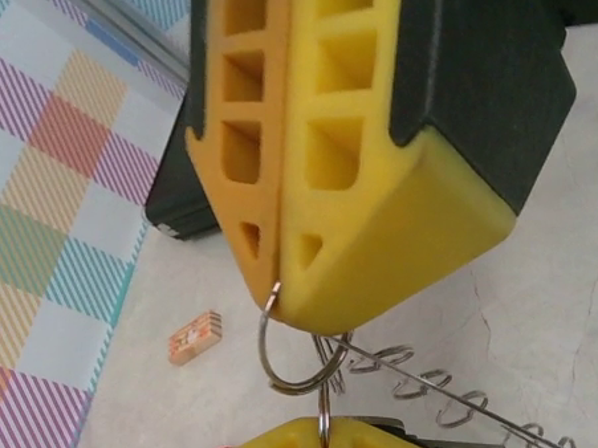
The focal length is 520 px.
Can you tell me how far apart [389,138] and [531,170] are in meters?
0.036

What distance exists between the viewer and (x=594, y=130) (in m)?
0.331

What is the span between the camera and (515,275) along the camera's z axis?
12.58 inches

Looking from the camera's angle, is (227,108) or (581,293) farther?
(581,293)

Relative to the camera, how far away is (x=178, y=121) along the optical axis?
24.95 inches

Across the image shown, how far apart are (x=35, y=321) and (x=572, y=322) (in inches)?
22.50

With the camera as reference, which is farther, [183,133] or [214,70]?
[183,133]

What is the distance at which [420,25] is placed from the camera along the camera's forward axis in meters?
0.064

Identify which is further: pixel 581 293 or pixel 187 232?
pixel 187 232

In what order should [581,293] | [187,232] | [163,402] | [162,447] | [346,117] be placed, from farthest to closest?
[187,232], [163,402], [162,447], [581,293], [346,117]

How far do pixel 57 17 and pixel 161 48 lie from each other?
149 mm

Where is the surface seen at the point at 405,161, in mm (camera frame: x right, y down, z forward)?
(14, -8, 66)

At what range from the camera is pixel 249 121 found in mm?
87

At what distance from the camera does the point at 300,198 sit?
0.079 m

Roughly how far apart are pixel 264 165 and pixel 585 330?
0.852 feet

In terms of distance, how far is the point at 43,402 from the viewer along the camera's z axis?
0.591m

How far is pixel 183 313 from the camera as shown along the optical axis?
1.802 ft

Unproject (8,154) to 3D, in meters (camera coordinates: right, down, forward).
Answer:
(-0.352, -0.084, 0.648)

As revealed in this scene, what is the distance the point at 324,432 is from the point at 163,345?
49.7cm

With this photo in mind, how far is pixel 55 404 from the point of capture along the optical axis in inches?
23.63

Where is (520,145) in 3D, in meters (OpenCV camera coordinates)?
(0.036, -0.013, 0.084)

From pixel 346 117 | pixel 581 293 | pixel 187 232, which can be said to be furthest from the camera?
pixel 187 232

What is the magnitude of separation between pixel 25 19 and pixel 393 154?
0.795 meters
